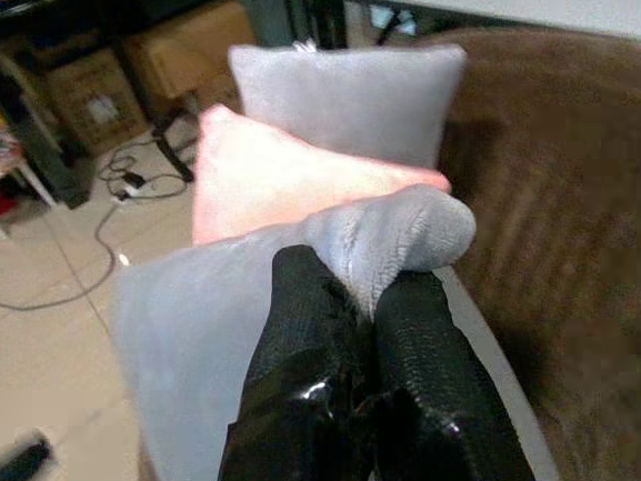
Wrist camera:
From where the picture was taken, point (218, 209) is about 47.4 cm away.
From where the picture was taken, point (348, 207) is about 9.0 cm away.
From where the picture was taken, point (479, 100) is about 54.4 cm away.
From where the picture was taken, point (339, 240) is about 8.3 cm away.
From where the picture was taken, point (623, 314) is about 43.3 cm away.
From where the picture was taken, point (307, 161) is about 43.0 cm away.
